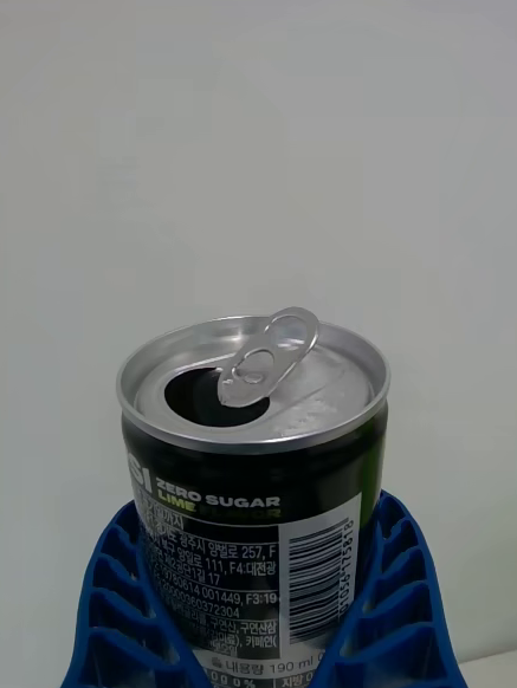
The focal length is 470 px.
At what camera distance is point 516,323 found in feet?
1.098

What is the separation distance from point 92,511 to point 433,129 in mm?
330

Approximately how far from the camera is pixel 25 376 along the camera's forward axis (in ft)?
0.911

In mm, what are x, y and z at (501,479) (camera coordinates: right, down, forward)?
(200, 112, 377)

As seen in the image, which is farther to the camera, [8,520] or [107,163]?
[8,520]

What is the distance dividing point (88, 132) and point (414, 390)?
0.876ft

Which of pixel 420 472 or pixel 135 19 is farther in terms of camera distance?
pixel 420 472

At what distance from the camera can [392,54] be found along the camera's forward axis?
26.9 centimetres

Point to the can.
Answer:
[254,462]

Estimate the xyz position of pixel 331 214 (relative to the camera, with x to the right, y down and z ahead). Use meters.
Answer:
(0.046, -0.080, 0.288)

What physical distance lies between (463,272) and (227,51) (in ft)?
0.663

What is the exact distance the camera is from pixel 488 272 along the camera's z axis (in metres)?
0.319

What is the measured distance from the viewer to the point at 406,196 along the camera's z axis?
0.293 meters

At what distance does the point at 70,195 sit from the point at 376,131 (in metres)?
0.182

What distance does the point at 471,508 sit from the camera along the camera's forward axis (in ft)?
1.250

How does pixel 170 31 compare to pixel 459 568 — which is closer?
pixel 170 31

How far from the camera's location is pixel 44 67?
0.774 ft

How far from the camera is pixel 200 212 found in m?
0.273
